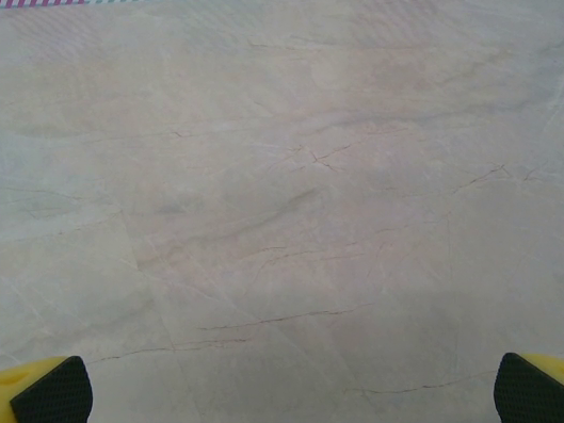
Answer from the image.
Which of point (406, 282) and point (542, 112) is the camera farther from?
Answer:
Point (542, 112)
How much farther away does point (343, 65) sit than point (51, 370) (m)? No need to be exact.
Answer:
Approx. 0.21 m
quick q: point (494, 104) under 0.12 m from the cam? (yes/no)
Answer:
No
